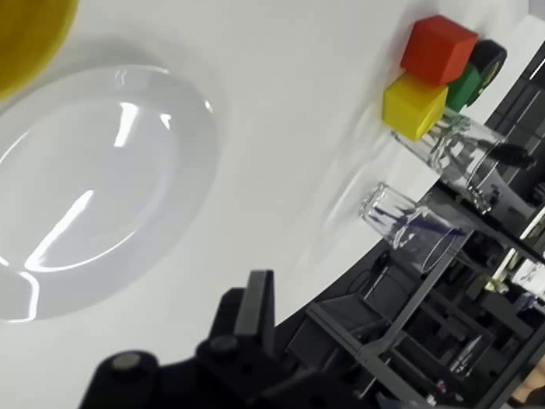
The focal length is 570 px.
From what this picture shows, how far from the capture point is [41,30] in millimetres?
196

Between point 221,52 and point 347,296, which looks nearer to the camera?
point 221,52

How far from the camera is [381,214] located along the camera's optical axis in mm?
754

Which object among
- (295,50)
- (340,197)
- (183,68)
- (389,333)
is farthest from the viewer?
(389,333)

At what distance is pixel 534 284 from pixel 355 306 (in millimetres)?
2359

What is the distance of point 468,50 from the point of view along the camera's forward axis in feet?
2.093

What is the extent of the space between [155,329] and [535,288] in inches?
71.42

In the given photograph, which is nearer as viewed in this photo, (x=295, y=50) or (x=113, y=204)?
(x=113, y=204)

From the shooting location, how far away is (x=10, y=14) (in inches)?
7.90

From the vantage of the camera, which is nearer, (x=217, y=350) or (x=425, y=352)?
(x=217, y=350)

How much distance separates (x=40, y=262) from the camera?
38.4 cm

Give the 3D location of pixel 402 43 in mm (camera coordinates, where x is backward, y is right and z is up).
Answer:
(-565, 130, 161)

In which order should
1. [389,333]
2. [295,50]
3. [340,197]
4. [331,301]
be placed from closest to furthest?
1. [295,50]
2. [340,197]
3. [389,333]
4. [331,301]

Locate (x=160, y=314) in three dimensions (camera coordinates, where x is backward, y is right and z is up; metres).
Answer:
(-0.542, -0.104, -0.104)

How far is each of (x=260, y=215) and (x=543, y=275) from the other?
1.730 metres

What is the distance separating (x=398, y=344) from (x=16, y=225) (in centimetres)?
397.2

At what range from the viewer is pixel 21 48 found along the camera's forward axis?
7.76 inches

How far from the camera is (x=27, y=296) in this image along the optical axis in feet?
1.277

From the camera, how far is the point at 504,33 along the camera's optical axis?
78.3 centimetres

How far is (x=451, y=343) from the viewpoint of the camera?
426.4 centimetres

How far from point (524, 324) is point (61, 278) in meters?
4.338

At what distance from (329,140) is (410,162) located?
0.259 meters

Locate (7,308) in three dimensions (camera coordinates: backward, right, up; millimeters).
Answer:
(-380, -169, -67)
